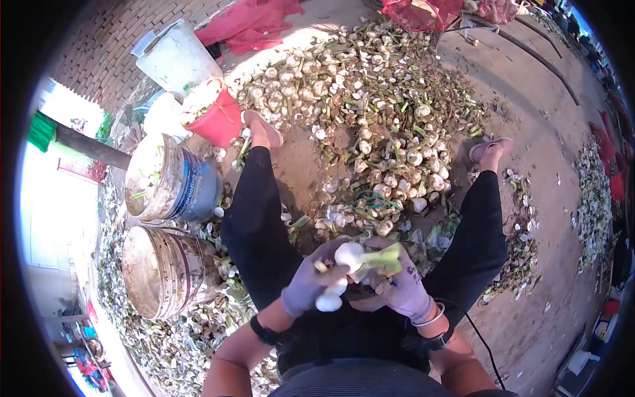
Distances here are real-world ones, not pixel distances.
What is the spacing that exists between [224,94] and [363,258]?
30.72 inches

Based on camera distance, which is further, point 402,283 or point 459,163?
point 459,163

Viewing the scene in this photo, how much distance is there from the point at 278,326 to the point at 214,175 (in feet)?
2.280

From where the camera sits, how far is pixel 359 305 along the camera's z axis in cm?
53.5

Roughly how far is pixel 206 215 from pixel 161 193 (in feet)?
1.057

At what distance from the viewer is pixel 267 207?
0.541 metres

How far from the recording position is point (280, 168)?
79.4 cm

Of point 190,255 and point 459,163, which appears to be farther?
point 459,163

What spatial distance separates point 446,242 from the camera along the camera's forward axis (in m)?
0.656

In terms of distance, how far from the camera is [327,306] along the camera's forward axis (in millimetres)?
307

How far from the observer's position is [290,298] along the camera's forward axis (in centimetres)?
31.3

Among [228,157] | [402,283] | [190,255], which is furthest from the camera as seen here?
[228,157]

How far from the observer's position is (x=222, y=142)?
0.841m

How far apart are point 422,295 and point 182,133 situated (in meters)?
1.310

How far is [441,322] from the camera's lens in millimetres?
283

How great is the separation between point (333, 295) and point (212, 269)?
1.806ft

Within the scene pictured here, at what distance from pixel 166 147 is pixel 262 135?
0.369 meters

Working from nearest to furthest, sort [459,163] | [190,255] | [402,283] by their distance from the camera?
[402,283], [190,255], [459,163]

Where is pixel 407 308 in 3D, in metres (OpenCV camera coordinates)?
(0.119, 0.165, 0.276)

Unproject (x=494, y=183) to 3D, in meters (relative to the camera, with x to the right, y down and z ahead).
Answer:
(0.580, -0.071, 0.558)

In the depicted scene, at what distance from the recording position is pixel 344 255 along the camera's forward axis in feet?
1.085

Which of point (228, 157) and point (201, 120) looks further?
point (228, 157)

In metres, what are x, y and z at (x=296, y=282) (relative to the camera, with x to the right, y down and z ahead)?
(-0.060, 0.133, 0.325)
